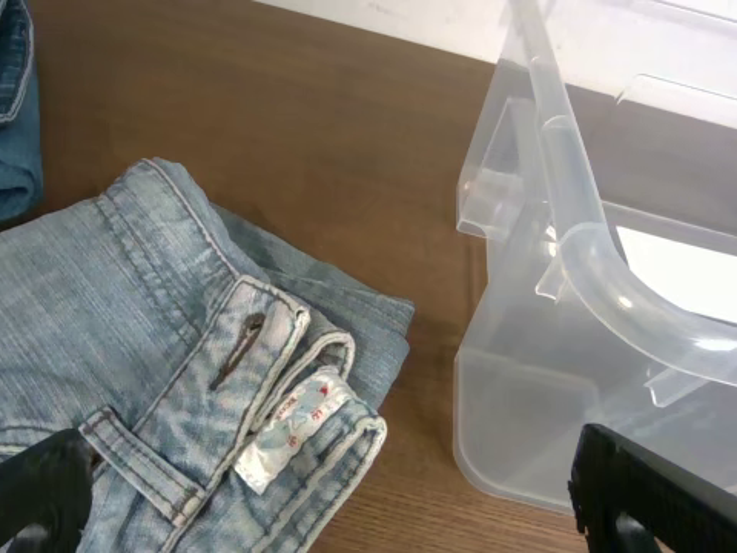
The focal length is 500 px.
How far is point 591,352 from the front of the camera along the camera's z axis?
15.2cm

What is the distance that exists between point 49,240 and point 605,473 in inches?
8.40

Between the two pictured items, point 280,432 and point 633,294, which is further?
point 280,432

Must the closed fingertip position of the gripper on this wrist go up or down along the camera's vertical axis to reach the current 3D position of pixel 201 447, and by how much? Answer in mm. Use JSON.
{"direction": "down", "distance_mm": 21}

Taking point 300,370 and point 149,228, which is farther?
point 149,228

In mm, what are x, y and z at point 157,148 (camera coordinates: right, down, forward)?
(-142, -86, 326)

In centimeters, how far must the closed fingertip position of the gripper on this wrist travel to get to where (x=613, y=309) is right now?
7.2

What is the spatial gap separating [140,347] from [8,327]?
0.162 ft

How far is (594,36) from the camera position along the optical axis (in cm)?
31.3

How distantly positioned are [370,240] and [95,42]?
301mm

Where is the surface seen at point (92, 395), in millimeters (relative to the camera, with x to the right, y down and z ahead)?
(-99, 43, 172)

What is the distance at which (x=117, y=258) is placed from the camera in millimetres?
201

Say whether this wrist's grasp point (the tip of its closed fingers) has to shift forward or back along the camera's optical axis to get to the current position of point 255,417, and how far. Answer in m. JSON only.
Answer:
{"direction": "forward", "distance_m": 0.067}

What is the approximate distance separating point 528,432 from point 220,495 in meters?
0.113

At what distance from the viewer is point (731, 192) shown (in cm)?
37.8

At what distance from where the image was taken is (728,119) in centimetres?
34.0

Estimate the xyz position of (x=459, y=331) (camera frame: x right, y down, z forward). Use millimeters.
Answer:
(50, 30, 280)

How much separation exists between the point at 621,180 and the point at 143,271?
1.122 feet

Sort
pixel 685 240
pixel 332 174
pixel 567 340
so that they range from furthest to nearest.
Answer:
pixel 685 240 → pixel 332 174 → pixel 567 340

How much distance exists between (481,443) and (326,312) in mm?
86

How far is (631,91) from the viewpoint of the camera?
0.335m

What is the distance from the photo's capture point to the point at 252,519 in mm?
150

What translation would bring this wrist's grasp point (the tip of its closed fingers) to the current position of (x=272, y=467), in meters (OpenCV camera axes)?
(-0.023, 0.027, 0.062)

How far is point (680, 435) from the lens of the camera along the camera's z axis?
0.160 meters

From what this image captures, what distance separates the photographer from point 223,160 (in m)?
0.333

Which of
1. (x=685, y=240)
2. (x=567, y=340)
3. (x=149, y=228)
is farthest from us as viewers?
(x=685, y=240)
